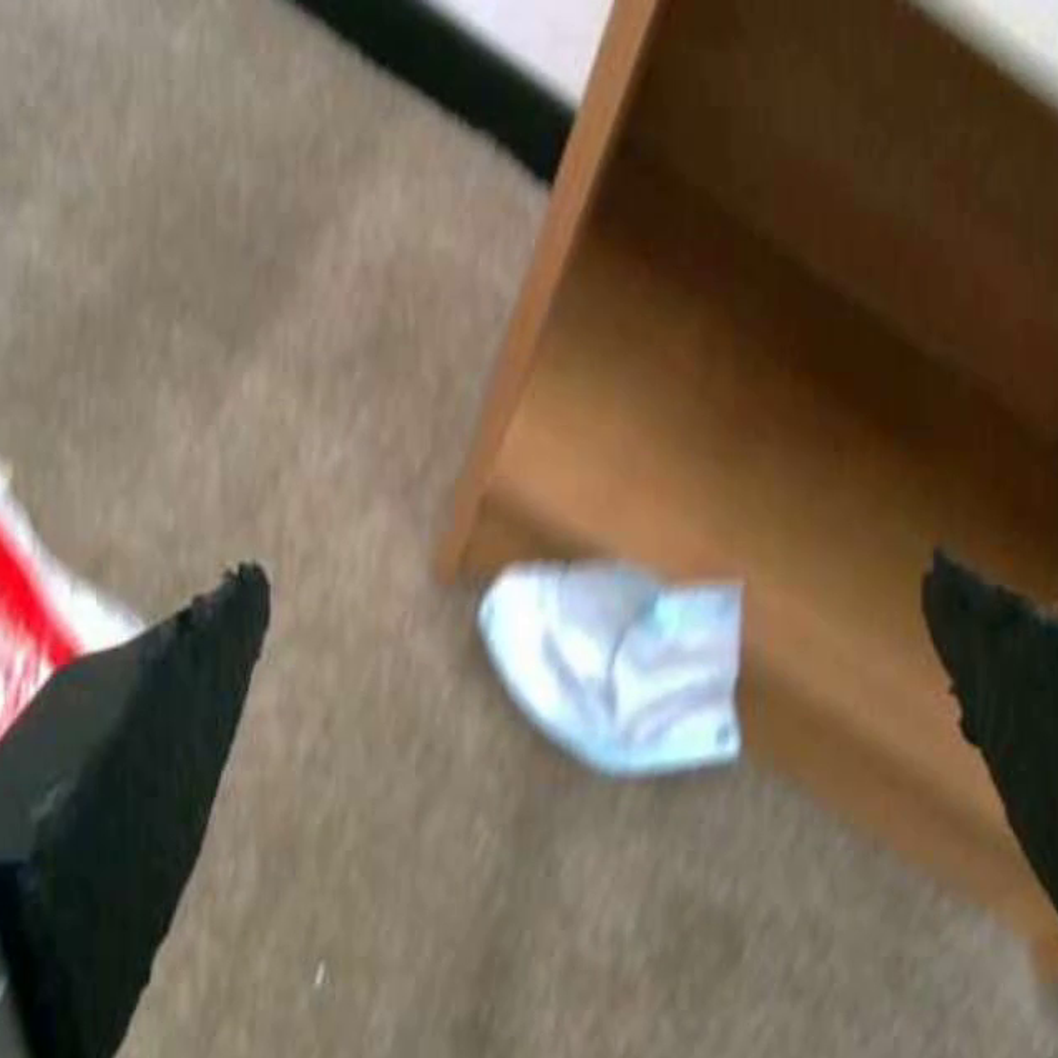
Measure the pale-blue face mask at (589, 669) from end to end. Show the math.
Real span ≈ 12.0 cm
Edges: (495, 669), (738, 669)
Apparent span = 738 - 495 = 243 px
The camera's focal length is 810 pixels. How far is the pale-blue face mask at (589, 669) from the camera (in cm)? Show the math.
Distance = focal length × real span / apparent span = 810 × 12.0 / 243 = 40.0 cm
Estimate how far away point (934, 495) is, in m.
0.518
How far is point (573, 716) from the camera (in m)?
0.419
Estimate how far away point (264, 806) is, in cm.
35.7
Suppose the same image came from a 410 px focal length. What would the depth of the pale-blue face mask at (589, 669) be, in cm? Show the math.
Distance = focal length × real span / apparent span = 410 × 12.0 / 243 = 20.2 cm
